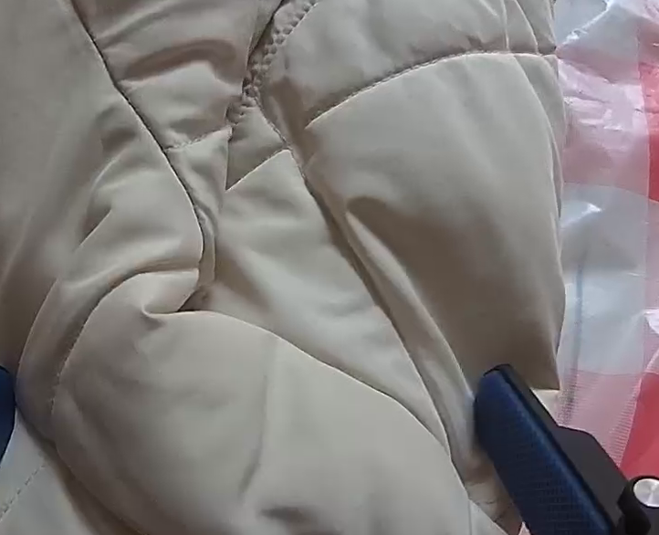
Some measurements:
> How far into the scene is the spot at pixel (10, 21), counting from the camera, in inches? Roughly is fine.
4
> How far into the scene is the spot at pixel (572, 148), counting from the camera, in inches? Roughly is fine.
7
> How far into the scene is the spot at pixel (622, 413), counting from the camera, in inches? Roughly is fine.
5
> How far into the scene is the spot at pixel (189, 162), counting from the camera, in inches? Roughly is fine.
4
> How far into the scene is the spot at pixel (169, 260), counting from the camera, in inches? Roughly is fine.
4
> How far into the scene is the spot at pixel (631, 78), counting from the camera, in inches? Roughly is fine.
7
